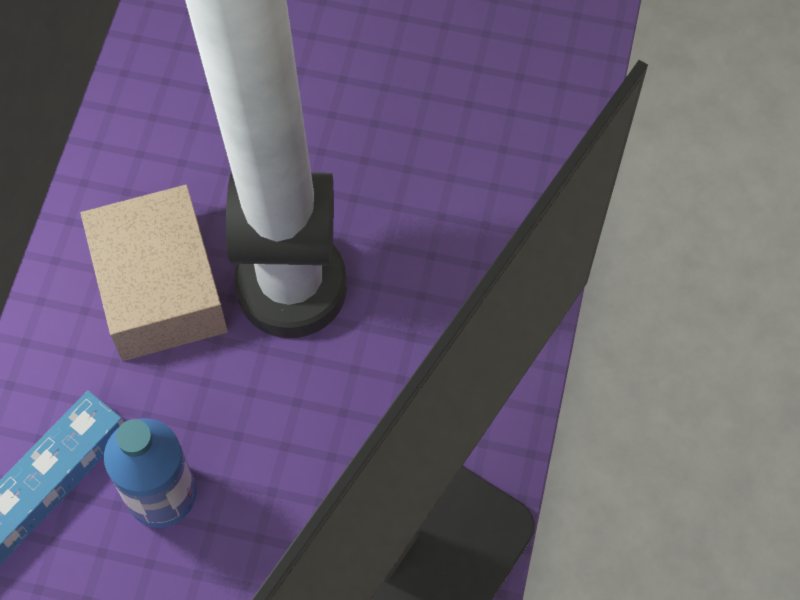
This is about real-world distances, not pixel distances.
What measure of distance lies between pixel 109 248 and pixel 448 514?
0.426 meters

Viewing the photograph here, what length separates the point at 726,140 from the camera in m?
2.560

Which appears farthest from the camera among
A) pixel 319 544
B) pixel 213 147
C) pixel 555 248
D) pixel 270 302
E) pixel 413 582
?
pixel 213 147

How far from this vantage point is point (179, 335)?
1.473m

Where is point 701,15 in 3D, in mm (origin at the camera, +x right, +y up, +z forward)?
(547, 516, 2669)

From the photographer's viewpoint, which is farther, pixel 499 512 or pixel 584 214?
pixel 499 512

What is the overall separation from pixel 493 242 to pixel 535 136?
138 millimetres

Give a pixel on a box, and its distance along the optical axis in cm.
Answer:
(153, 273), 145.2 cm

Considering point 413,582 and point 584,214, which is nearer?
point 584,214

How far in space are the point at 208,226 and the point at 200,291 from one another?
0.424 ft

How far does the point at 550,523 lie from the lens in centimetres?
227.4

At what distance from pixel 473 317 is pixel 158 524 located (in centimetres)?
53.1

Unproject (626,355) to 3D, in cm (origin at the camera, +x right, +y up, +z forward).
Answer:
(36.8, -9.0, 239.1)

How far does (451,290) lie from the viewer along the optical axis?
152.2 cm

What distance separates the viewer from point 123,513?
4.666 feet

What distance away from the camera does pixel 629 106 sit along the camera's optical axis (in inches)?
43.21

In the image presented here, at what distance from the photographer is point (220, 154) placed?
1589 mm

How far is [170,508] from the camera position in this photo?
4.513 feet
